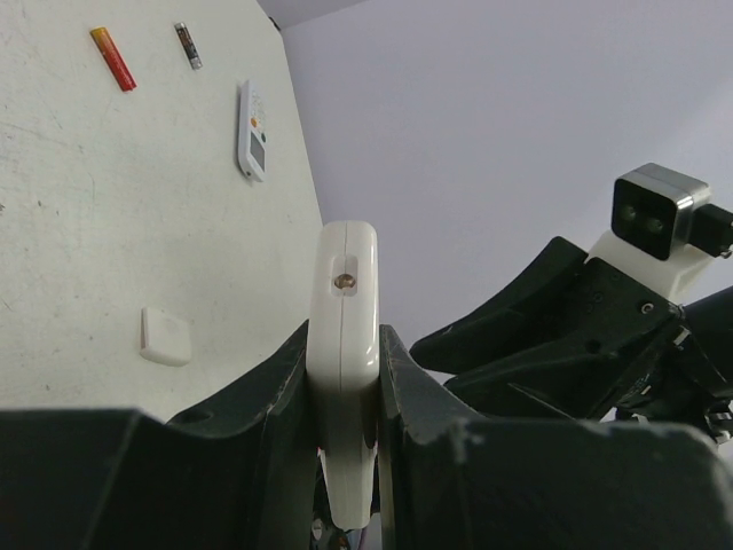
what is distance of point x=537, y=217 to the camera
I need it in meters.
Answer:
0.800
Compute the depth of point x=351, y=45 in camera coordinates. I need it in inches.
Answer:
33.9
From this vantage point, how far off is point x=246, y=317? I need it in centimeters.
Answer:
45.9
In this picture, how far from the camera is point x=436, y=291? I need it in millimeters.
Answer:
832
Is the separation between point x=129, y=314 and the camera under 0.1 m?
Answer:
No
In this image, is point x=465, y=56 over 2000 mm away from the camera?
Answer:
No
